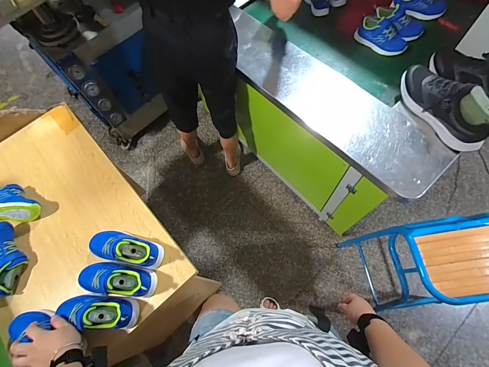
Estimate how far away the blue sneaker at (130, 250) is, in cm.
67.9
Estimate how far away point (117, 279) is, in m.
0.612
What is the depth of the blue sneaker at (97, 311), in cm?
61.9
